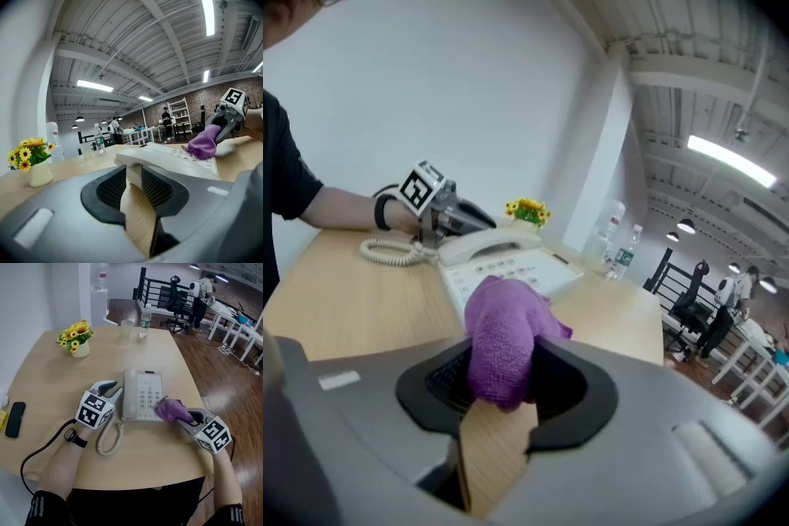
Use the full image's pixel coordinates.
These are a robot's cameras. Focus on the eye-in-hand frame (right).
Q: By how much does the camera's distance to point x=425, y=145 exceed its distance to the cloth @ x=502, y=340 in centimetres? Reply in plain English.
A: Point x=425, y=145 is farther by 48.9 cm.
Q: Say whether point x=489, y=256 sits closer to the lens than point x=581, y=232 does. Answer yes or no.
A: Yes.
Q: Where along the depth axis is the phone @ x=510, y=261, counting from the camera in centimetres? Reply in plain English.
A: 25.9 cm.
